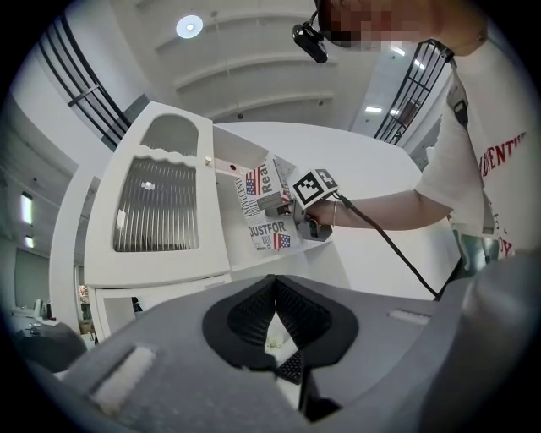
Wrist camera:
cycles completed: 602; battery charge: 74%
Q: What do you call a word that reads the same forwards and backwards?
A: A word that reads the same in both directions is called a palindrome.
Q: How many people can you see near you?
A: One person
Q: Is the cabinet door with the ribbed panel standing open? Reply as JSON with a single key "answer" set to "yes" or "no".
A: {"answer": "yes"}
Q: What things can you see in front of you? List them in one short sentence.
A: I can see a white cabinet, printed items with flags on them, a person in a white shirt, a black cable, a black-and-white square marker and my black gripper jaws.
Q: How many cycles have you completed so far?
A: I have completed 602 cycles.
Q: Which is the more distant of the surface at <290, 121> and the spot seen at <265, 184>?
A: surface at <290, 121>
